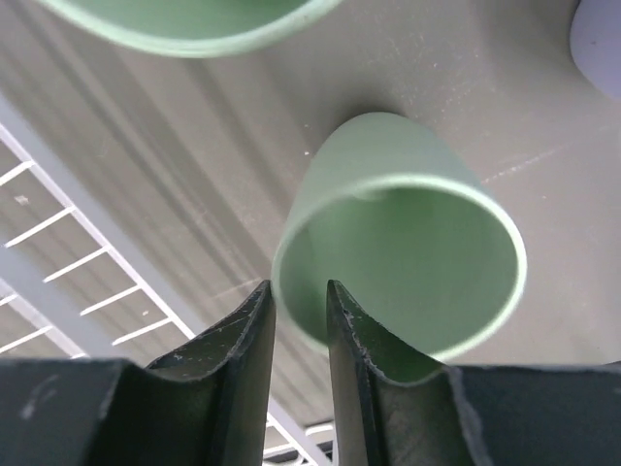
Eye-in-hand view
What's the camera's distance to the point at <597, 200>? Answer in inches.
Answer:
About 8.4 in
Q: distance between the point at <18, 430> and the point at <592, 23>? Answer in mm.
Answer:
About 214 mm
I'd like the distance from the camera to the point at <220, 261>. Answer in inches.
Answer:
About 9.8 in
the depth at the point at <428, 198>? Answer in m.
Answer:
About 0.192 m
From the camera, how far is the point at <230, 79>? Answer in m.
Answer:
About 0.192 m
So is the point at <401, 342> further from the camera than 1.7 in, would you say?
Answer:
Yes
